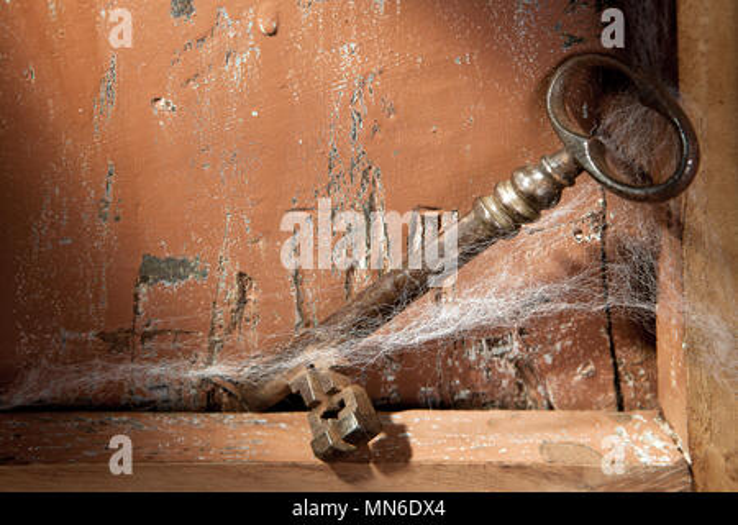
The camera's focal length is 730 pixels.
Between the rusty key seen at (x=474, y=235) and the tarnished brass shaft seen at (x=417, y=281), what's the distance, in centimetres?
Answer:
2.1 cm
checking depth order, the tarnished brass shaft or the rusted metal loop nearer the camera?
Answer:
The rusted metal loop
Depth of the key bit from the viewer, in centimetres?
Answer:
20.5 cm
What's the camera's distance to the rusty key seen at (x=474, y=235), in centimetres?
Answer:
19.3 cm
How far is the spot at pixel (x=364, y=76) from me, looking through this camera, in centimetres?
Answer:
22.0 cm
